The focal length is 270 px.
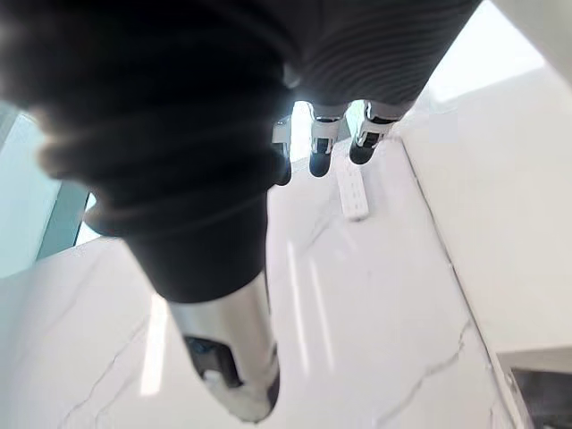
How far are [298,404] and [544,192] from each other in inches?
24.85

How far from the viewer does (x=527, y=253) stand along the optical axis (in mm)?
402

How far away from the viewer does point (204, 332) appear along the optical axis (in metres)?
0.06

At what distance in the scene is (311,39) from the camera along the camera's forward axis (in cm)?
6.2

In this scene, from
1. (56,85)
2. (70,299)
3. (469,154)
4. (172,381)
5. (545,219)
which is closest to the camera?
(56,85)

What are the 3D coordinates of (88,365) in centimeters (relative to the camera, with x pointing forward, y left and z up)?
(90.5, 64.4, -47.2)

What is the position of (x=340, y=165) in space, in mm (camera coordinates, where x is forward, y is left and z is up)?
(832, -184, 182)

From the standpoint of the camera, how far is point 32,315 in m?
1.15

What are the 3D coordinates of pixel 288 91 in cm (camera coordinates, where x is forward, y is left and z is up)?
(6.3, -0.2, 3.1)

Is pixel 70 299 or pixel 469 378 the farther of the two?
pixel 70 299

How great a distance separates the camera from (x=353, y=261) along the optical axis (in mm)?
709

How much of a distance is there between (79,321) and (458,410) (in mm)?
1192

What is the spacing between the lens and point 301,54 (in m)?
0.06

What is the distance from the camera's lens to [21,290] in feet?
4.13

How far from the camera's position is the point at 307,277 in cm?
74.6

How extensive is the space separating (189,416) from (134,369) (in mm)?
247

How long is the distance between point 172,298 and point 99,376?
1.09 meters

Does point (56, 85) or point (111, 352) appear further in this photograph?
point (111, 352)

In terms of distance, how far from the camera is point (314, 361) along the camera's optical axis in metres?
0.66

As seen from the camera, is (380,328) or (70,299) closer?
(380,328)

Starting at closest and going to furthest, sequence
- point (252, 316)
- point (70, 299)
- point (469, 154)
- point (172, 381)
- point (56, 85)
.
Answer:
point (56, 85) < point (252, 316) < point (469, 154) < point (172, 381) < point (70, 299)

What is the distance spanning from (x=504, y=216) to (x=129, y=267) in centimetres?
109.2

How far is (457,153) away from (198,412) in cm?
85.2
